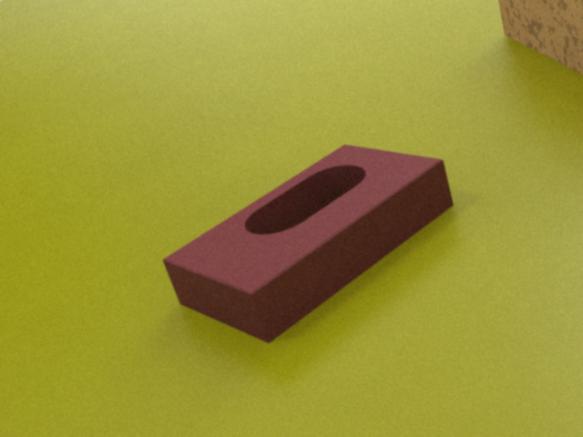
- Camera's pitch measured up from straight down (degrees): 65
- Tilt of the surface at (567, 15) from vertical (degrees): 0
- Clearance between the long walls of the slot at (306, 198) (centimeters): 2.4
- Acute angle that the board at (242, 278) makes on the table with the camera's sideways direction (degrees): 41
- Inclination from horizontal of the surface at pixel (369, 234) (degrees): 90
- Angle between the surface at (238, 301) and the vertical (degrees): 0
